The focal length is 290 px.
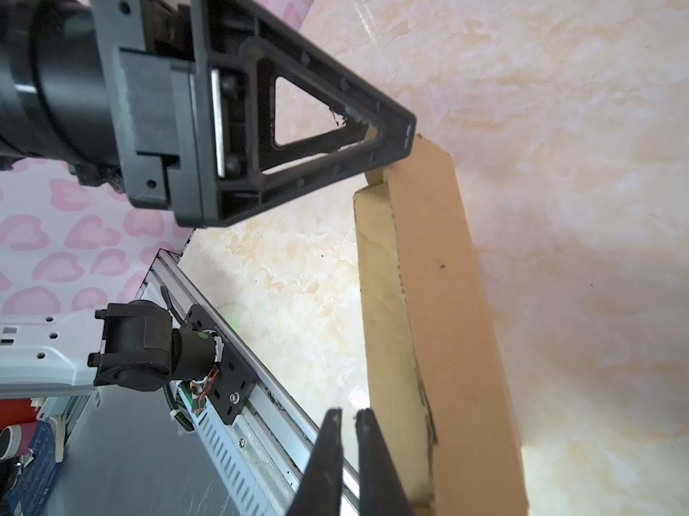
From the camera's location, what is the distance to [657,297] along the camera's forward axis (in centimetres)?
20.3

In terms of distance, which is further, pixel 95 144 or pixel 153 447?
pixel 153 447

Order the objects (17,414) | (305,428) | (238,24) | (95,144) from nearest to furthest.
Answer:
(238,24)
(95,144)
(305,428)
(17,414)

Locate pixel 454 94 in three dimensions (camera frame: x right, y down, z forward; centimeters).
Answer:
(13.0, -18.2, 34.5)

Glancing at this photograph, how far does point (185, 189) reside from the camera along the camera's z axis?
0.096 meters

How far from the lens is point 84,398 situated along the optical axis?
625 mm

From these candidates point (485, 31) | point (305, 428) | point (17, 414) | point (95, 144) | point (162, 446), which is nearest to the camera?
point (95, 144)

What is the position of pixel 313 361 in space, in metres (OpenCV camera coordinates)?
(-0.036, 0.115, 0.344)

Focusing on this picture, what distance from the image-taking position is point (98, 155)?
0.393ft

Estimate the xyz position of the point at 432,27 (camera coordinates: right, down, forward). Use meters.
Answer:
(0.120, -0.293, 0.396)

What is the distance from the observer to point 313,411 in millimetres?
325

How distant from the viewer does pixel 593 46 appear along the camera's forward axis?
0.904ft

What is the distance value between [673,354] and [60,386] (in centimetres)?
51.1

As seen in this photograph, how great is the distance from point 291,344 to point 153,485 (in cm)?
30.5

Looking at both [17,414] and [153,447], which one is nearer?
[153,447]

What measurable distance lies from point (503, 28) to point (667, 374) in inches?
13.85

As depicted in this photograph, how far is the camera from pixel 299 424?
330 mm

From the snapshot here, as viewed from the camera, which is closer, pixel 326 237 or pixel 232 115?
pixel 232 115

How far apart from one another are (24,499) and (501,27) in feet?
3.744

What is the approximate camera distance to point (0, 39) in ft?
0.321

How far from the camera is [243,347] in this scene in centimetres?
41.4

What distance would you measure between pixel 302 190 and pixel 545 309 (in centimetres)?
22.9

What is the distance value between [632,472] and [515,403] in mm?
71
